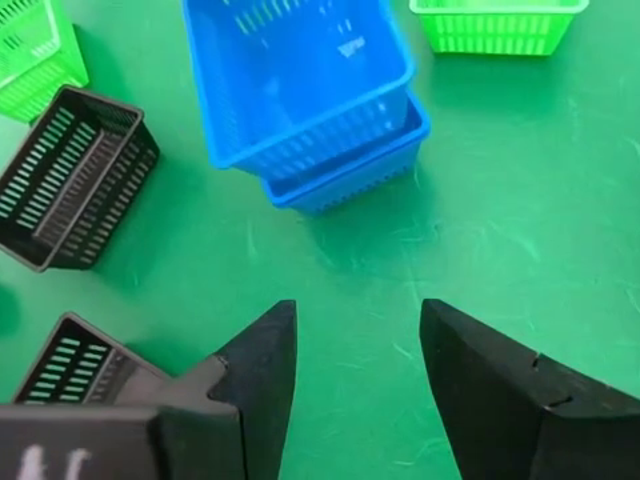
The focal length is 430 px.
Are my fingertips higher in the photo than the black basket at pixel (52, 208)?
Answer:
no
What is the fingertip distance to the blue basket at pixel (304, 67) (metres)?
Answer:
0.268
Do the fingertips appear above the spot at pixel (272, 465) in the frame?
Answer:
yes
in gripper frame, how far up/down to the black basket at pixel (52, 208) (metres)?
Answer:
0.059 down
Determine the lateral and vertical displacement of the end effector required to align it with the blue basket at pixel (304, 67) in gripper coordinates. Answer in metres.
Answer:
0.019 left / 0.065 up
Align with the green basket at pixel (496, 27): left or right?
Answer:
right
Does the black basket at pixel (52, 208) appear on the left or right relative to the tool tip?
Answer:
left
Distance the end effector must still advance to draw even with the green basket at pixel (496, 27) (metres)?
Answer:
0.239
